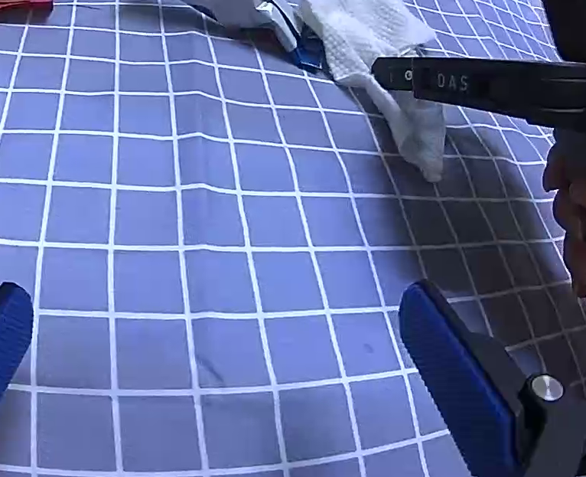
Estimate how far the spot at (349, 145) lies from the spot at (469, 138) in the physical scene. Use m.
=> Approximately 0.089 m.
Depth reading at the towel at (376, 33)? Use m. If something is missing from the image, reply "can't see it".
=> It's roughly 0.271 m from the lens.
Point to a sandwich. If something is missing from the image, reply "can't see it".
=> can't see it
